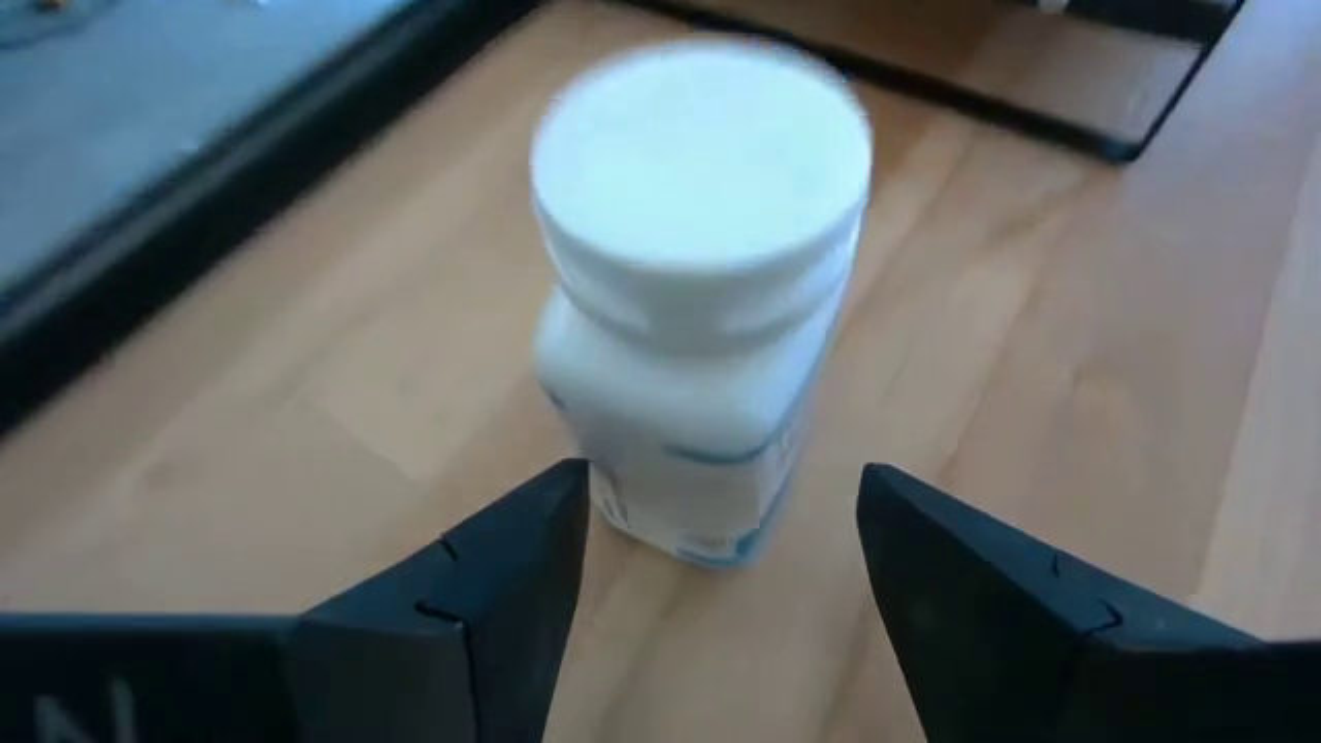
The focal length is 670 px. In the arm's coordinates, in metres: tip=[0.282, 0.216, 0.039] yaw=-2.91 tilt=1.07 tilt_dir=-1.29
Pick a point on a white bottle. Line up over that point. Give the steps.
White bottle: pixel (704, 143)
Where the gripper would land: (726, 493)
Gap right in the picture ≈ 0.000 m
Gap up in the picture ≈ 0.021 m
Picture right, in the arm's axes = (cos(yaw), sin(yaw)) = (cos(-2.91), sin(-2.91)) = (-0.973, -0.230)
Picture up, in the arm's axes = (-sin(yaw), cos(yaw)) = (0.230, -0.973)
Move = gap right · picture right + gap up · picture up = 0.000 · (-0.973, -0.230) + 0.021 · (0.230, -0.973) = (0.005, -0.020) m
Goal = tip + move = (0.282, 0.216) + (0.005, -0.020) = (0.287, 0.196) m
Distance to move = √(0.005² + (-0.020)²) = 0.021 m
Lined up before moving (within 0.02 m)? 0.021 ≥ 0.02, so no
